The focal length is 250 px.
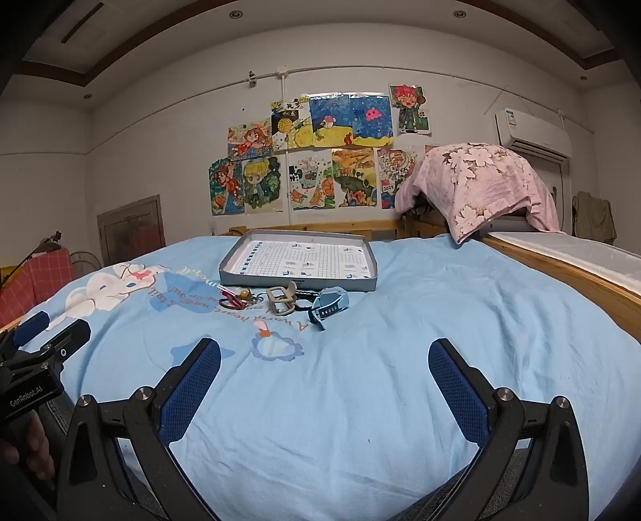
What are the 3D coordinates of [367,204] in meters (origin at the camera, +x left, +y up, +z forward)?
(-0.273, 0.406, 1.452)

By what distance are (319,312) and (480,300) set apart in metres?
0.259

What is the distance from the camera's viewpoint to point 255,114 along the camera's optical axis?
4.382 feet

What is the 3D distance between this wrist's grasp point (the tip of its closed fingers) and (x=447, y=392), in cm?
6.9

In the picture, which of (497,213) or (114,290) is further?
(497,213)

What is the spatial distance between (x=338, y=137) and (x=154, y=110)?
1542mm

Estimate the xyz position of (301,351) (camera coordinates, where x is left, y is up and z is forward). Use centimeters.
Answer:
(2.6, -9.8, 29.0)

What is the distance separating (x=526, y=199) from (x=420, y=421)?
82.1 centimetres

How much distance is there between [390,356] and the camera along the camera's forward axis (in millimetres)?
253

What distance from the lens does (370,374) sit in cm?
23.6

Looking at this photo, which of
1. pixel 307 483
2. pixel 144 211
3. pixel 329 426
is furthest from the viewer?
pixel 144 211

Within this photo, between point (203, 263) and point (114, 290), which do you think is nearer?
point (114, 290)

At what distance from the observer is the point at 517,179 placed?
0.603 m

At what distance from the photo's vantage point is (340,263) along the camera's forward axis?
24.77 inches

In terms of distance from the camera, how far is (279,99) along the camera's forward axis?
1.300 m

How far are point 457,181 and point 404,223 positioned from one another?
0.715 metres

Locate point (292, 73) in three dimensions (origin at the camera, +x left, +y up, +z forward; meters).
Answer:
(0.199, 1.307, 1.237)

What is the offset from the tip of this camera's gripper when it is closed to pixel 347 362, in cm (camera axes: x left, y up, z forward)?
(-2.6, -6.4, 12.7)

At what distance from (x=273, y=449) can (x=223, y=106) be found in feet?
6.044

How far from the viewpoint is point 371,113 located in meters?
1.290

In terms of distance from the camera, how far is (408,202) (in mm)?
1178

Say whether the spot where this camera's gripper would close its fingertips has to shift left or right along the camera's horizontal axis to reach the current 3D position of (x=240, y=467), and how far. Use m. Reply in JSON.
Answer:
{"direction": "left", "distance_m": 0.068}

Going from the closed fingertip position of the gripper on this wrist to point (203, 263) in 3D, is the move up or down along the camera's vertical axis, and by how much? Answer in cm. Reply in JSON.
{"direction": "up", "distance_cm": 5.4}

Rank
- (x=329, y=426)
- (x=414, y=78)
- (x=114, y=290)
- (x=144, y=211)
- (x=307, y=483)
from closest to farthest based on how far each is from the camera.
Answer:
(x=307, y=483), (x=329, y=426), (x=114, y=290), (x=414, y=78), (x=144, y=211)

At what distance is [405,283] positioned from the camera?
18.56 inches

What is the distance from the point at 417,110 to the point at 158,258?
63.28 inches

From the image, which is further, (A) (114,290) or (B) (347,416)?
(A) (114,290)
